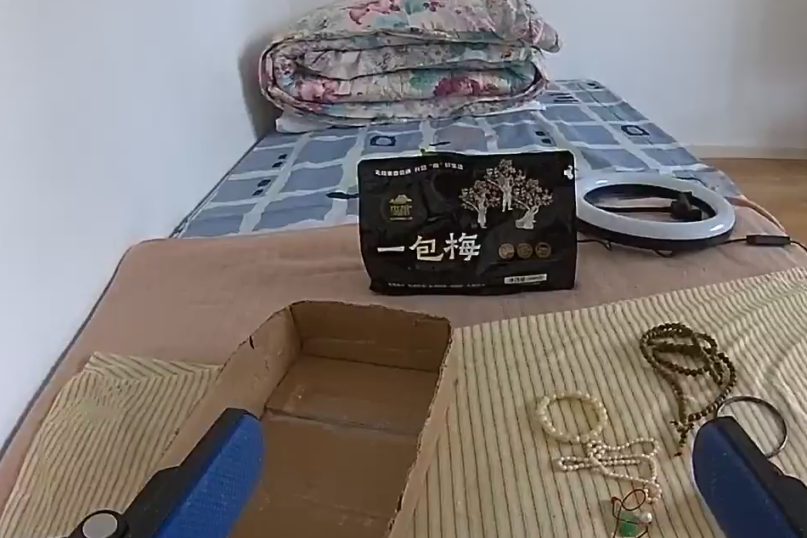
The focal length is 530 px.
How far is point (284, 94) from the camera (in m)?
1.17
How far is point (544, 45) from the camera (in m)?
1.22
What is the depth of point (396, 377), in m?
0.46
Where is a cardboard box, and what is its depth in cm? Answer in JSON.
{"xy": [346, 386], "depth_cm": 45.2}
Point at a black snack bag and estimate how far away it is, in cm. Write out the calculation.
Location: (440, 221)
Endpoints: (359, 226), (575, 220)
Apparent span = √((575 − 359)² + (226 − 220)²) = 216 px
Real span ≈ 23.4 cm
Distance from the camera = focal length × real span / apparent span = 530 × 23.4 / 216 = 57.4 cm
